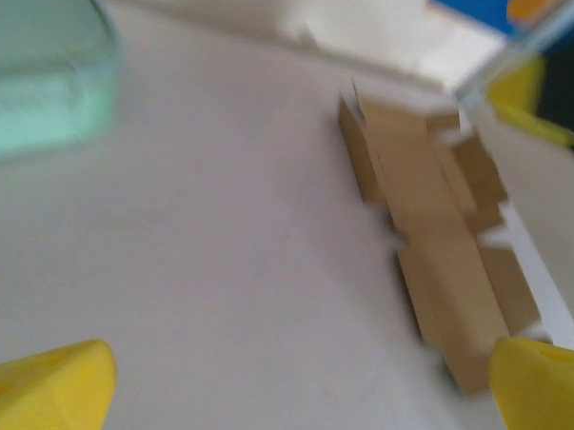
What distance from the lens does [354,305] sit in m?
0.407

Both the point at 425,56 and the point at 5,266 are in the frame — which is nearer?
the point at 5,266

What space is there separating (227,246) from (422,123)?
17.79 inches

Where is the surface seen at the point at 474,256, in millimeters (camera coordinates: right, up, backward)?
(281, -62, -551)

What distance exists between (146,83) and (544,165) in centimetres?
72.0

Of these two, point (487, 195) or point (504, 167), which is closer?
point (487, 195)

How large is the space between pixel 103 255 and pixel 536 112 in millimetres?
319

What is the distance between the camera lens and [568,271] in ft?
2.196

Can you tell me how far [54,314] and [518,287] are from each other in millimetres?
573

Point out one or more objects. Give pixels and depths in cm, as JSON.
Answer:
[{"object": "mint-green pouch", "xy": [37, 77], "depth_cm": 26.7}, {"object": "paper box", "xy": [446, 278], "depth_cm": 49.7}]

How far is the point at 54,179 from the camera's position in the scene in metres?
0.321

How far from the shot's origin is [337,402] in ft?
1.132

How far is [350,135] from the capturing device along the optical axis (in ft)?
1.724

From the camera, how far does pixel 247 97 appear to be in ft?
1.581

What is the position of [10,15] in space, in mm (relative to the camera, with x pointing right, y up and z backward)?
(-197, 142, -271)

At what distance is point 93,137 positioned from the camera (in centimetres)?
35.6

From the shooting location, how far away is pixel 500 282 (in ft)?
1.766

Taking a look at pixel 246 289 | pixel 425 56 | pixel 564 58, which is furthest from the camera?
pixel 425 56
